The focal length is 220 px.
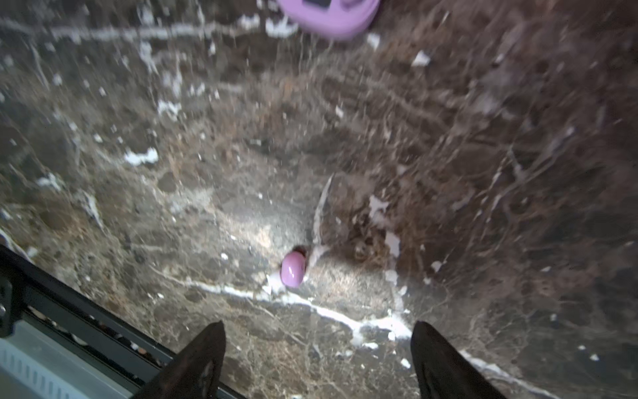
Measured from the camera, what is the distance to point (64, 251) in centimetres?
20.3

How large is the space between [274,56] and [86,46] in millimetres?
152

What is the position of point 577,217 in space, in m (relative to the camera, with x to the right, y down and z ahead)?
(0.139, 0.005, 0.119)

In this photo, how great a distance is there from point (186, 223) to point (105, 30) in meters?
0.144

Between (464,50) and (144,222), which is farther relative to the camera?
(144,222)

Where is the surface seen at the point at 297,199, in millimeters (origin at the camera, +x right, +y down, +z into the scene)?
(-13, -4, 150)

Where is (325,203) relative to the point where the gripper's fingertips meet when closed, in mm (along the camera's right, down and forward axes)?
(7, -52, 52)

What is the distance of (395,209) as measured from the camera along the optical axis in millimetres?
138

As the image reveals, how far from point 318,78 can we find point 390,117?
1.94 inches

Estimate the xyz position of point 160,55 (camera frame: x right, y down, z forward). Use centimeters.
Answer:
(-11.0, -10.0, 15.7)

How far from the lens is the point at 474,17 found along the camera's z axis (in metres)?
0.117

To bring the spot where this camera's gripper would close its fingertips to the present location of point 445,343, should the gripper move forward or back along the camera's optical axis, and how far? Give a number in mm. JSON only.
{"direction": "back", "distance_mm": 20}

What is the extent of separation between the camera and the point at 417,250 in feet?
0.454

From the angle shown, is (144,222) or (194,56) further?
(144,222)

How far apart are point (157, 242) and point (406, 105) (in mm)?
203

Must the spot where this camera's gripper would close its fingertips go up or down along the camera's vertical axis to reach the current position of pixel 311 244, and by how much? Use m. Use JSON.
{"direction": "up", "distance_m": 0.026}

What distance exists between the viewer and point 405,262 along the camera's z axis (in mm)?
141

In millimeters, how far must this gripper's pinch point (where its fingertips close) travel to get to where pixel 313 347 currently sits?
81

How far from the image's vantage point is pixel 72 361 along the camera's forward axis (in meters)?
0.218

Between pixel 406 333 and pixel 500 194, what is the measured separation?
0.318 feet

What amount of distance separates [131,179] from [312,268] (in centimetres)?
15.7

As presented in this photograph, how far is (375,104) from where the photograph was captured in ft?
0.434

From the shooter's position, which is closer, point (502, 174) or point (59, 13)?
point (502, 174)

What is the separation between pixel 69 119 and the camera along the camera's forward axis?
182 millimetres

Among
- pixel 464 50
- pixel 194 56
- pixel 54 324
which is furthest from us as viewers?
pixel 54 324

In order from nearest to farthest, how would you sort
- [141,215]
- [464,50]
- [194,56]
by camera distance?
[464,50]
[194,56]
[141,215]

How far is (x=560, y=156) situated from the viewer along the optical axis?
0.117m
